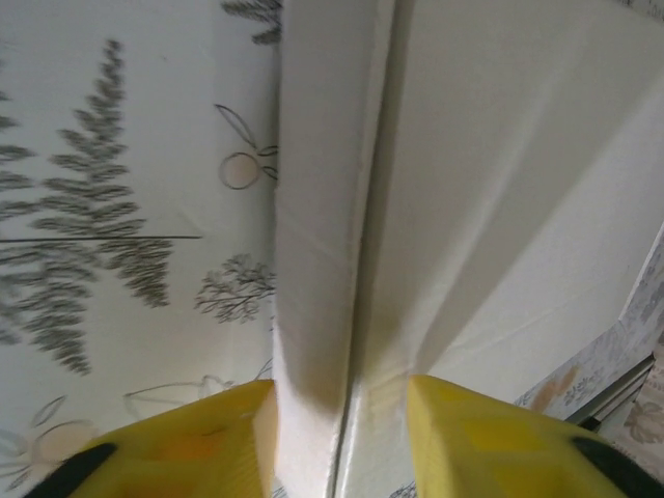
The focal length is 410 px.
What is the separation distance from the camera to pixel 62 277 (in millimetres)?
71

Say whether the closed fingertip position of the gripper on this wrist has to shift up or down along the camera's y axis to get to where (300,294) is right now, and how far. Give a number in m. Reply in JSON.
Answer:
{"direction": "up", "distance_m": 0.025}

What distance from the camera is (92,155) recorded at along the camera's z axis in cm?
6.7

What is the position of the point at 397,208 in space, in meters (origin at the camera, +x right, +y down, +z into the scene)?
(0.012, -0.008, 0.081)

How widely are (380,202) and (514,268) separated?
0.073 metres

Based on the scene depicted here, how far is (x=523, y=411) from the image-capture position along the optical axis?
0.237 feet

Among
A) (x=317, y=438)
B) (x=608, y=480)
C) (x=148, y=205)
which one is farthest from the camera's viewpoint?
(x=317, y=438)

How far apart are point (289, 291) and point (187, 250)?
0.024m

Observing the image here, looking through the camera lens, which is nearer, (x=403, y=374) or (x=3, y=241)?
(x=3, y=241)

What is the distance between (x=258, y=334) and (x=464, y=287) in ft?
0.186

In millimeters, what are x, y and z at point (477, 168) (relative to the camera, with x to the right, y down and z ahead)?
(34, -19, 96)

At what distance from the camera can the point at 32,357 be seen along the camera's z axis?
7.3 centimetres

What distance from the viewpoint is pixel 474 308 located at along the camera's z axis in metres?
0.120

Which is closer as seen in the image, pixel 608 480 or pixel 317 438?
pixel 608 480

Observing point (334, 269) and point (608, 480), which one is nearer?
point (608, 480)

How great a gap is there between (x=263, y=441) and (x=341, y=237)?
0.142 ft

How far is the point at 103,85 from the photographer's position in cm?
6.5

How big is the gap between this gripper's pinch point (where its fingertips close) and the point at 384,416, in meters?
0.015

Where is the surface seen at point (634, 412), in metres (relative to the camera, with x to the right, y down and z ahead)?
(0.438, 0.238, 0.586)

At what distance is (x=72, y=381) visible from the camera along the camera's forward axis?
79mm

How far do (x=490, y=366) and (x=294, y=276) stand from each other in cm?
9.4

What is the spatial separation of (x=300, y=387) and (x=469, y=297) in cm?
5.4

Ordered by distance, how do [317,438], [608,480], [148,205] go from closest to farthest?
[608,480] < [148,205] < [317,438]

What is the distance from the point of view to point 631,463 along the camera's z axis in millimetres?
57

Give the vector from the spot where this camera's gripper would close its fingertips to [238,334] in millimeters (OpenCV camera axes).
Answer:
(-26, -13, 6)

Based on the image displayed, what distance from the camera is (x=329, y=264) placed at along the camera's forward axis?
80mm

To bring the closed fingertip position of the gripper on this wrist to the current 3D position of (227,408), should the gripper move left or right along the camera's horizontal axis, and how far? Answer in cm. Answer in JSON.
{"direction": "left", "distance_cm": 2.2}
